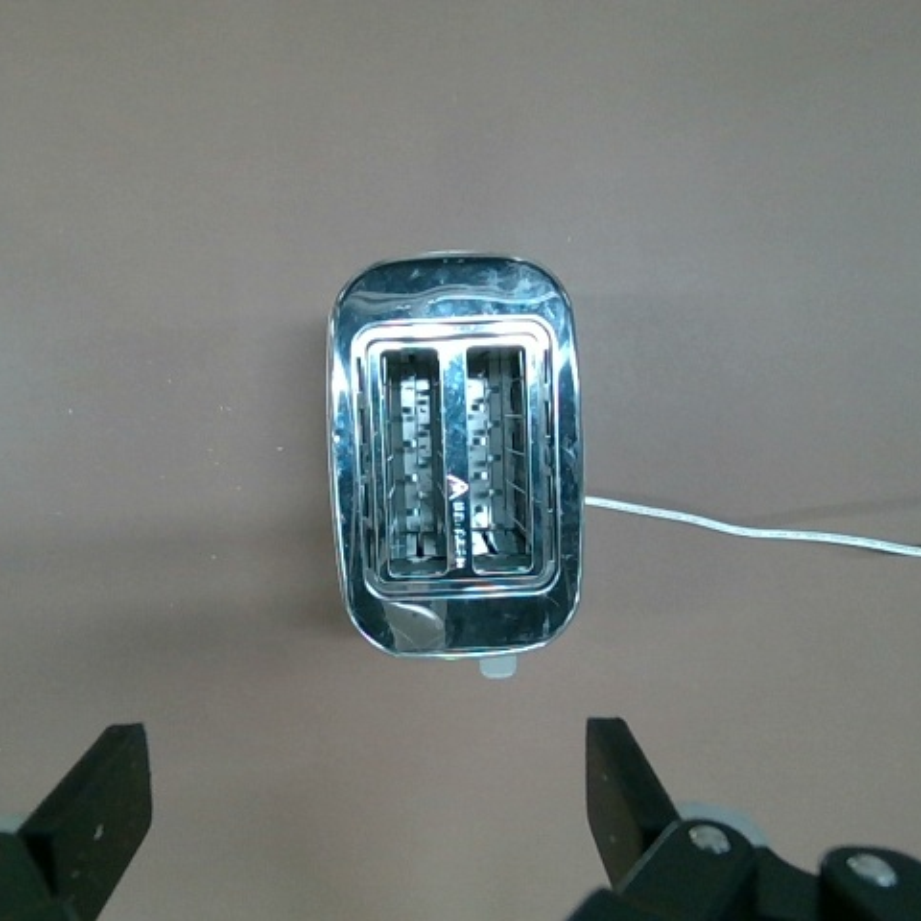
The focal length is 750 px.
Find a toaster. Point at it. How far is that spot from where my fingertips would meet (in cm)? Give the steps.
Where the fingertips would meet: pixel (368, 733), depth ≈ 16.4 cm
Toaster: pixel (457, 471), depth ≈ 45.8 cm
Ahead = object depth - fingertip depth = 45.8 - 16.4 = 29.4 cm
Right of the fingertips ≈ 3.6 cm
Down from the fingertips ≈ -5.5 cm
Straight-line distance = sqrt(ahead^2 + right^2 + down^2) = sqrt(29.4^2 + 3.6^2 + (-5.5)^2) = 30.1 cm
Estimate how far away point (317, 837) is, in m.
0.658
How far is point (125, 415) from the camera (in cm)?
62.9
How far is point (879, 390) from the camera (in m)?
0.626
